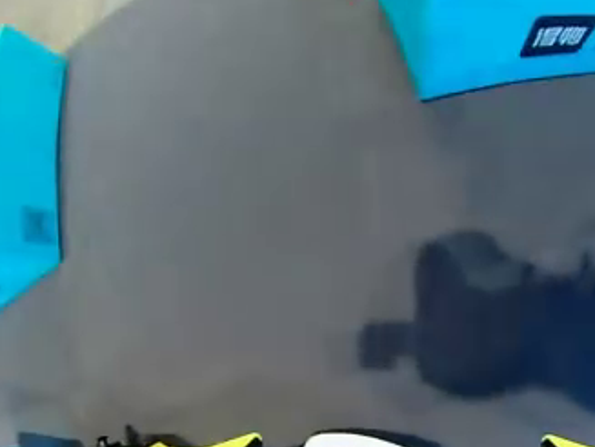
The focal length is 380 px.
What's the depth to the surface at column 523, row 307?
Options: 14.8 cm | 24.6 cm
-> 24.6 cm
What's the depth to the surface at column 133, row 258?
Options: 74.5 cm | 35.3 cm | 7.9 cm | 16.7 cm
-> 35.3 cm
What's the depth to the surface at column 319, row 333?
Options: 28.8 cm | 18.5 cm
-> 28.8 cm
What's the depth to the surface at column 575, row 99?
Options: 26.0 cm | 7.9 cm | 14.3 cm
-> 26.0 cm
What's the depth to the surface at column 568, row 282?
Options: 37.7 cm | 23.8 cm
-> 23.8 cm
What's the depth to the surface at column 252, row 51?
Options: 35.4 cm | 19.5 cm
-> 35.4 cm
